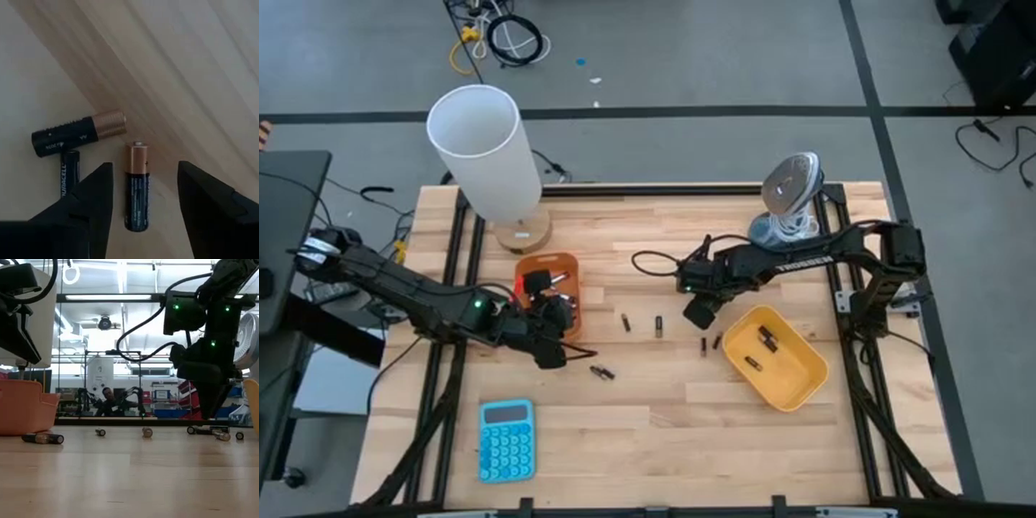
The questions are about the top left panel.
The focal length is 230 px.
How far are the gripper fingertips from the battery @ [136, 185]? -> 1.9 centimetres away.
